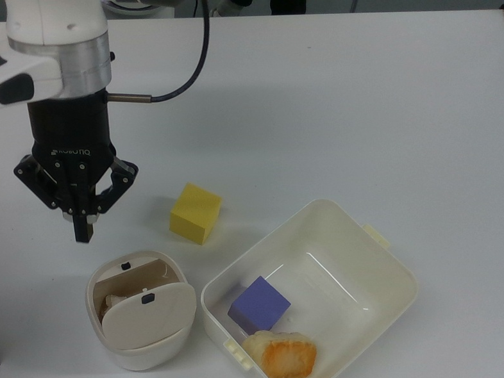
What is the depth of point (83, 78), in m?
0.49
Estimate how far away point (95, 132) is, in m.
0.54
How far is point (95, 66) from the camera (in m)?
0.50
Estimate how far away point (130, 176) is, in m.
0.57
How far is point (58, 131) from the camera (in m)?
0.52
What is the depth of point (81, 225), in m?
0.62
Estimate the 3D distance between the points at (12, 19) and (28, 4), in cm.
2.6
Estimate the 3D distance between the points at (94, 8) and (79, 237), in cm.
25.0
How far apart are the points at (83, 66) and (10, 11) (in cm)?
7.2
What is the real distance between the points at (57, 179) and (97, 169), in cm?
4.3
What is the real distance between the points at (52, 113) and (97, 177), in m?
0.09
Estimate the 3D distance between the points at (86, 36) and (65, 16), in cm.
2.5
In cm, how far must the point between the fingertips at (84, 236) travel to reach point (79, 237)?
1.2
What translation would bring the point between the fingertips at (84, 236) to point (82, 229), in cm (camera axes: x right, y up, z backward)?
0.0, 0.7, 1.9
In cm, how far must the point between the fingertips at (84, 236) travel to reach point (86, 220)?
2.9
